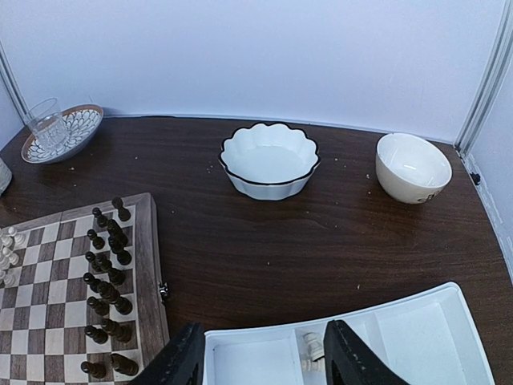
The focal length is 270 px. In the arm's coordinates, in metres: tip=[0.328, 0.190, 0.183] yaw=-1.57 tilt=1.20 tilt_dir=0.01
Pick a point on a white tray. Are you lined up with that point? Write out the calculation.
White tray: at (422, 334)
Where the gripper would land, going straight down: (270, 378)
Error right in the picture ≈ 0.166 m
Error up in the picture ≈ 0.024 m
Picture right, in the arm's axes = (cos(yaw), sin(yaw)) = (cos(-1.57), sin(-1.57)) = (0.001, -1.000)
Picture up, in the arm's axes = (-sin(yaw), cos(yaw)) = (1.000, 0.001)
Move = error right × picture right + error up × picture up = 0.166 × (0.001, -1.000) + 0.024 × (1.000, 0.001) = (0.024, -0.166) m
Target = tip + move = (0.328, 0.190) + (0.024, -0.166) = (0.352, 0.024) m
Distance to move = √(0.024² + (-0.166)²) = 0.168 m
Lined up (within 0.02 m)? 0.168 ≥ 0.02, so no
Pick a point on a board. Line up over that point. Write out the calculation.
Board: at (45, 312)
Where the gripper would land, going straight down: (270, 378)
Error right in the picture ≈ -0.253 m
Error up in the picture ≈ 0.034 m
Picture right, in the arm's axes = (cos(yaw), sin(yaw)) = (cos(-1.57), sin(-1.57)) = (0.001, -1.000)
Picture up, in the arm's axes = (-sin(yaw), cos(yaw)) = (1.000, 0.001)
Move = error right × picture right + error up × picture up = -0.253 × (0.001, -1.000) + 0.034 × (1.000, 0.001) = (0.034, 0.253) m
Target = tip + move = (0.328, 0.190) + (0.034, 0.253) = (0.362, 0.443) m
Distance to move = √(0.034² + 0.253²) = 0.255 m
Already lined up (within 0.02 m)? 0.255 ≥ 0.02, so no
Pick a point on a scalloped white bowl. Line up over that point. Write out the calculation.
Scalloped white bowl: at (269, 162)
Where the gripper would land, going straight down: (270, 378)
Error right in the picture ≈ 0.007 m
Error up in the picture ≈ 0.296 m
Picture right, in the arm's axes = (cos(yaw), sin(yaw)) = (cos(-1.57), sin(-1.57)) = (0.001, -1.000)
Picture up, in the arm's axes = (-sin(yaw), cos(yaw)) = (1.000, 0.001)
Move = error right × picture right + error up × picture up = 0.007 × (0.001, -1.000) + 0.296 × (1.000, 0.001) = (0.296, -0.007) m
Target = tip + move = (0.328, 0.190) + (0.296, -0.007) = (0.624, 0.183) m
Distance to move = √(0.296² + (-0.007)²) = 0.296 m
Already lined up (within 0.02 m)? 0.296 ≥ 0.02, so no
